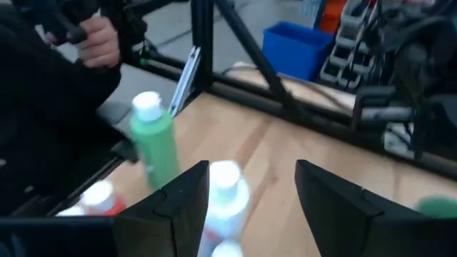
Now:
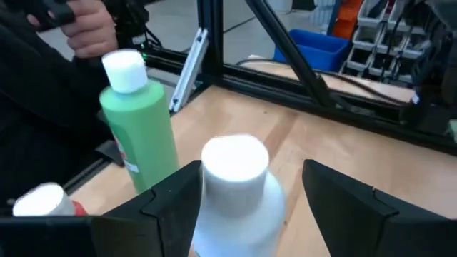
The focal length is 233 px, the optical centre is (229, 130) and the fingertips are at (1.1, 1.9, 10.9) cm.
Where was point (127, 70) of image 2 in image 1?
[151, 109]
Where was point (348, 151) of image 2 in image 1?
[308, 152]
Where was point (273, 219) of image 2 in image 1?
[243, 203]
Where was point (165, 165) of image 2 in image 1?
[172, 167]
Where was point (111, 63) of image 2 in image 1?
[139, 103]
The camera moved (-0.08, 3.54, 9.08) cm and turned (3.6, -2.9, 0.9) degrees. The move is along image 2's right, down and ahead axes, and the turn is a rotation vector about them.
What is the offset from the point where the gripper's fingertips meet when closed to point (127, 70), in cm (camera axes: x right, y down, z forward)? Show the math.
Match in image 1: (151, 109)
Lens distortion: small
With the camera's turn undone = (151, 109) rotated by (-3.6, 2.9, -0.9) degrees = (164, 125)
Parallax in y = 125 - 70 = 55 px
Pixels from centre = 125 - 130 = -5 px
Depth = (focal length × move down - pixels from centre × move ahead) / parallax = (233 × 3.54 - (-5) × 9.08) / 55 = (824.82 - (-45.4)) / 55 = 870.22 / 55 = 15.8 cm
Right of the camera = (x - centre x) × depth / focal length = (127 - 229) × 15.8 / 233 = -6.9 cm
Down from the camera = (y - centre y) × depth / focal length = (70 - 130) × 15.8 / 233 = -4.1 cm
From the fingertips = (right, down, depth) - fingertips = (-6.9, -4.1, 15.8) - (1.1, 1.9, 10.9) = (-8.0, -6.0, 4.9) cm
Between the fingers? no
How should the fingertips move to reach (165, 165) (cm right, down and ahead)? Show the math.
Match in image 1: (172, 167)
Lens distortion: small
With the camera's turn undone = (172, 167) rotated by (-3.6, 2.9, -0.9) degrees = (184, 182)
Parallax in x = 184 - 165 = 19 px
Pixels from centre = 184 - 229 = -45 px
Depth = (focal length × move right - pixels from centre × move ahead) / parallax = (233 × (-0.08) - (-45) × 9.08) / 19 = (-18.64 - (-408.6)) / 19 = 389.96 / 19 = 20.5 cm
Right of the camera = (x - centre x) × depth / focal length = (165 - 229) × 20.5 / 233 = -5.6 cm
Down from the camera = (y - centre y) × depth / focal length = (165 - 130) × 20.5 / 233 = 3.1 cm
From the fingertips = (right, down, depth) - fingertips = (-5.6, 3.1, 20.5) - (1.1, 1.9, 10.9) = (-6.7, 1.2, 9.6) cm
Between the fingers? no
